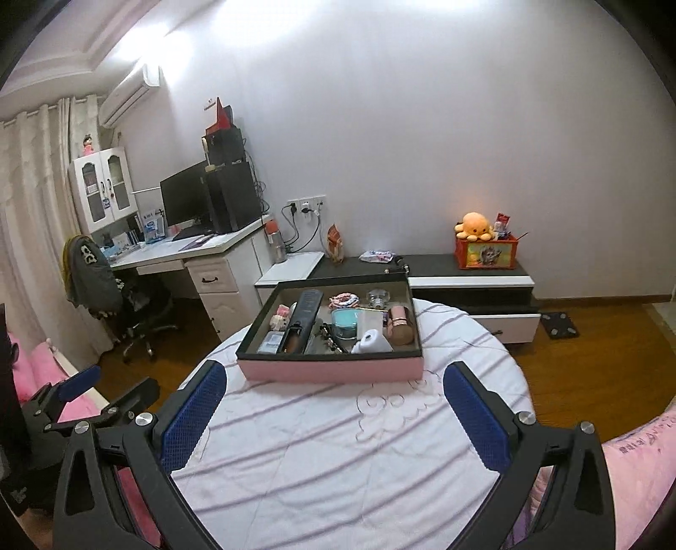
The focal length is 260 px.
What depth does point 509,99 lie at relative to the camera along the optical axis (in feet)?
2.900

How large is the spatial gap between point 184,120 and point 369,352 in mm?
2020

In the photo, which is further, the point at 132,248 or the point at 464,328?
the point at 132,248

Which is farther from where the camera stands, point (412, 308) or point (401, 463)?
point (412, 308)

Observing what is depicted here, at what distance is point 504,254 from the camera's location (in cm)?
113.2

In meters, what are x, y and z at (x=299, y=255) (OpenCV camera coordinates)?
(-0.215, -0.219, 1.649)

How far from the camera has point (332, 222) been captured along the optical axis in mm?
1541

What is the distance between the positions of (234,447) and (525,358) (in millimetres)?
1426

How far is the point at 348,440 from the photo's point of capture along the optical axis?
11.28 inches

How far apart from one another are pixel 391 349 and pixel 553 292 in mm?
1707

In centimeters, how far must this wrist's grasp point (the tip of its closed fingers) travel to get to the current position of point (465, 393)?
6.6

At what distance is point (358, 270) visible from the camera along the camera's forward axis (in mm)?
1421

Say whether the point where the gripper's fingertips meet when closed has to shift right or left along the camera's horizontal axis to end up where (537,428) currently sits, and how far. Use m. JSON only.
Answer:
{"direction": "right", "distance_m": 0.066}

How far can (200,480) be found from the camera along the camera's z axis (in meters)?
0.237

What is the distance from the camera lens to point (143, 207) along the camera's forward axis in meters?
1.873

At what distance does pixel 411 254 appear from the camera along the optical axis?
1484mm

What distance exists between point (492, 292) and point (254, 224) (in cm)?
132.7

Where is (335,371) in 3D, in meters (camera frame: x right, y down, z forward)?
(0.003, 0.115, 0.359)

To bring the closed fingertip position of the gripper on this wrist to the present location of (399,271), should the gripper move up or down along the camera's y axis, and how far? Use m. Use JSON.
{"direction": "up", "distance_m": 0.130}

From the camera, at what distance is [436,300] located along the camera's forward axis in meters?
1.192

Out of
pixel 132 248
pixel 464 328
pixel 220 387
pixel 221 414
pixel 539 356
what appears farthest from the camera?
pixel 132 248

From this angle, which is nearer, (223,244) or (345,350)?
(345,350)

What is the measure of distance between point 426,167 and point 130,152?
2.484 metres

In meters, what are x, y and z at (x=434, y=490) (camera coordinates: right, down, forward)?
(0.107, 0.213, 0.201)

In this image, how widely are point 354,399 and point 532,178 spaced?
154.5 cm

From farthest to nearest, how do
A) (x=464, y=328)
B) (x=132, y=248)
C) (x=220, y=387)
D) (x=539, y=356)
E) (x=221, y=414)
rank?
1. (x=132, y=248)
2. (x=539, y=356)
3. (x=464, y=328)
4. (x=221, y=414)
5. (x=220, y=387)

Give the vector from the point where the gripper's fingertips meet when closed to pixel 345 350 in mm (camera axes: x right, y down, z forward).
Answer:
(19, 63, 296)
